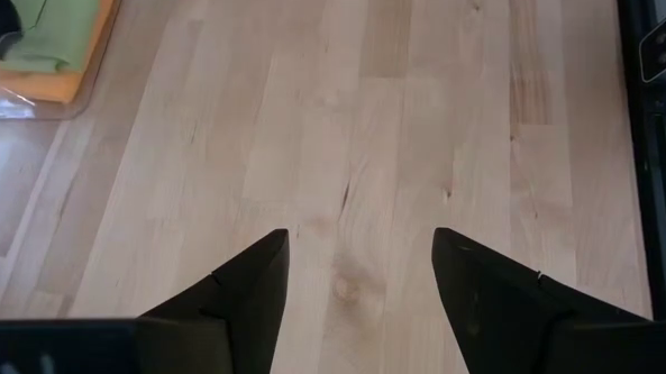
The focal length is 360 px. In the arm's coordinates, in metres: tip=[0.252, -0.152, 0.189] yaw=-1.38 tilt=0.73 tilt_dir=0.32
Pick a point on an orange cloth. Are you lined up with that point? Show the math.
Orange cloth: at (44, 87)
Spot straight below the gripper: (367, 300)
Error right in the picture ≈ -0.335 m
Error up in the picture ≈ 0.222 m
Picture right, in the arm's axes = (cos(yaw), sin(yaw)) = (cos(-1.38), sin(-1.38)) = (0.190, -0.982)
Picture up, in the arm's axes = (-sin(yaw), cos(yaw)) = (0.982, 0.190)
Move = error right · picture right + error up · picture up = -0.335 · (0.190, -0.982) + 0.222 · (0.982, 0.190) = (0.154, 0.371) m
Goal = tip + move = (0.252, -0.152) + (0.154, 0.371) = (0.406, 0.219) m
Length of the move = √(0.154² + 0.371²) = 0.402 m
Lined up (within 0.02 m)? 0.402 ≥ 0.02, so no
